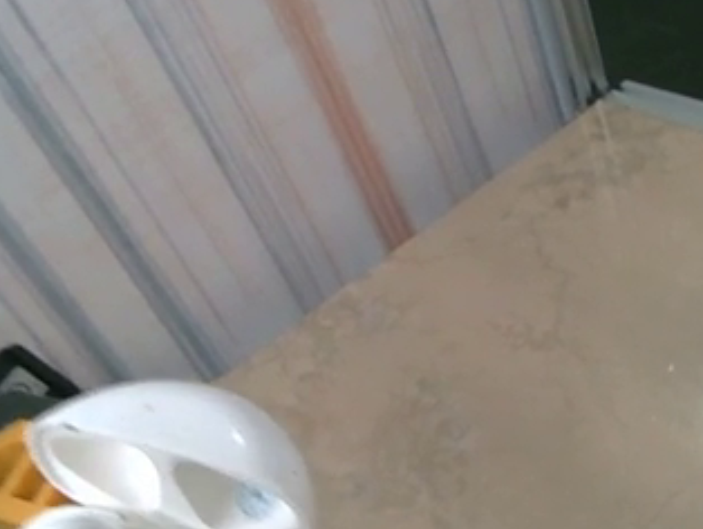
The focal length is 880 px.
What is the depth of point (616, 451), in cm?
55.7
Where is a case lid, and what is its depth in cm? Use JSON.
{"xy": [180, 453], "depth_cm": 12.3}
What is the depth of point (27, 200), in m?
0.695
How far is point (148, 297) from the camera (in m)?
0.778
